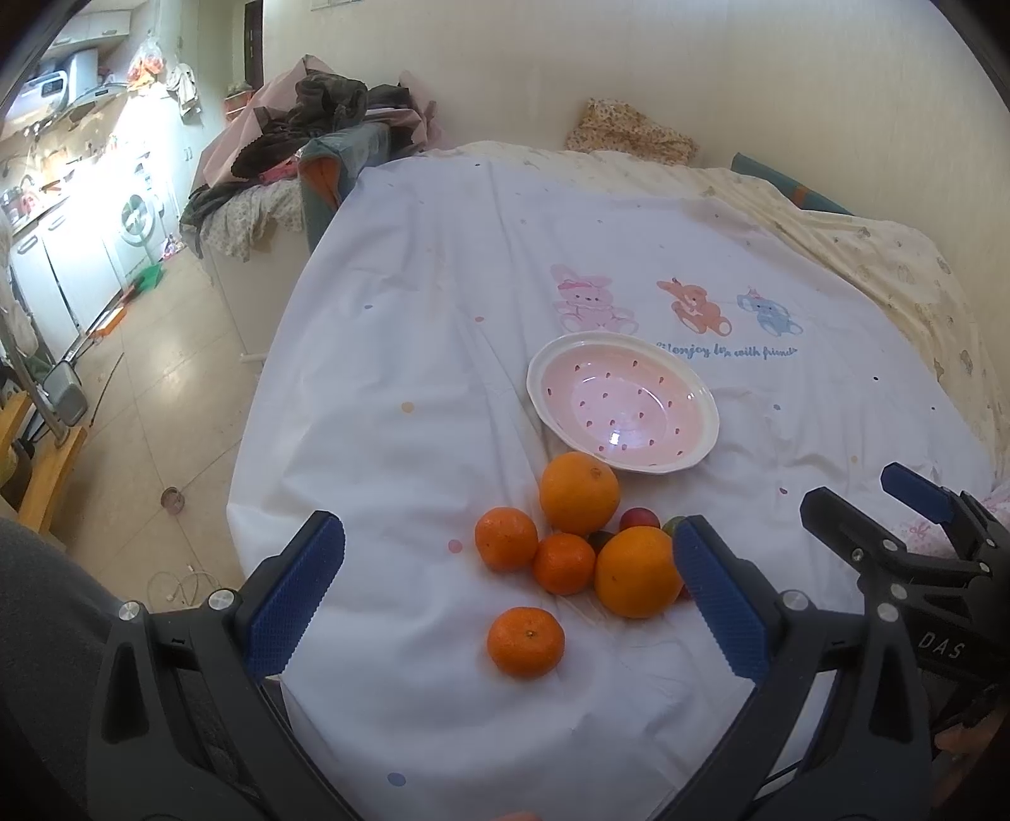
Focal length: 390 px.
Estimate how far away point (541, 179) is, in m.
0.833
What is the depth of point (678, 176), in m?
1.088
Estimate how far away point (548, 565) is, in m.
0.238
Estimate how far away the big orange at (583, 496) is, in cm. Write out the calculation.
Real size ≈ 5.8 cm
Endpoints: (541, 479), (615, 509)
Size in pixels = sqrt((615 - 541)^2 + (509 - 479)^2) = 80 px
Distance from the camera = focal length * real size / size in pixels = 390 * 5.8 / 80 = 28.3 cm
